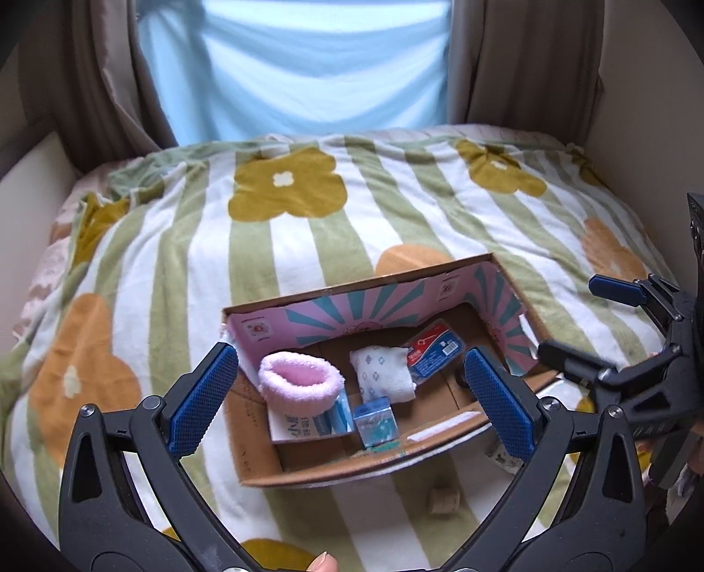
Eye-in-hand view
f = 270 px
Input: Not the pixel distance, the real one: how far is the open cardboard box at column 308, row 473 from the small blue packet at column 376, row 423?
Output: Somewhere around 3.7 inches.
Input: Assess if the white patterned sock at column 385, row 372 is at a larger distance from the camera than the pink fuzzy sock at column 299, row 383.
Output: Yes.
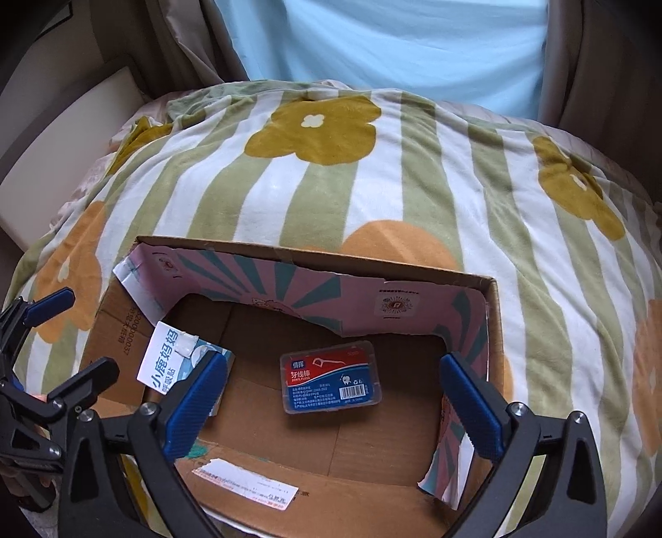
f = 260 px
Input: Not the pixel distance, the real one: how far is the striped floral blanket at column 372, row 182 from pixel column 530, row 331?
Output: Somewhere around 10.6 inches.
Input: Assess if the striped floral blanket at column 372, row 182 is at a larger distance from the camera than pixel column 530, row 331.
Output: Yes.
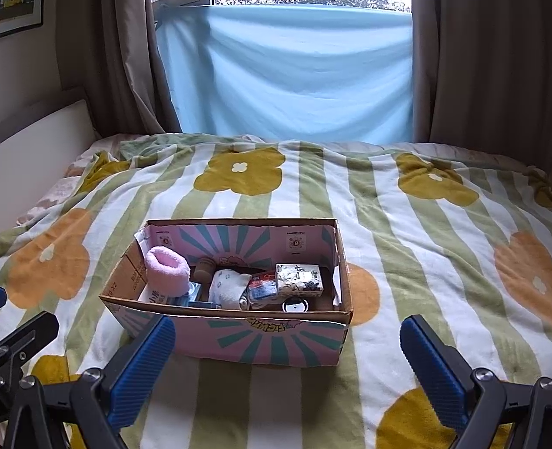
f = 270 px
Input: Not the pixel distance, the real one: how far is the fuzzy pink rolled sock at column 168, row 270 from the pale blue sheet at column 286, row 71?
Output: Somewhere around 38.1 inches.
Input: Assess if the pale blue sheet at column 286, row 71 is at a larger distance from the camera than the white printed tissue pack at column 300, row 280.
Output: Yes.
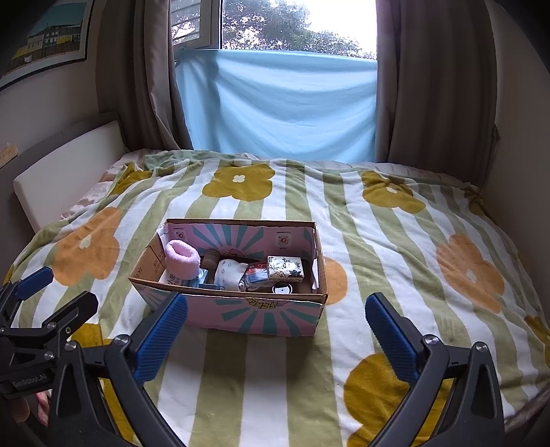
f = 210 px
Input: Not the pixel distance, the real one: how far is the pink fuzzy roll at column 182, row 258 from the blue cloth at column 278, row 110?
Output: Somewhere around 37.8 inches.
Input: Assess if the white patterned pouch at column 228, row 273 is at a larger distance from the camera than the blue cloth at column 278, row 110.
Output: No.
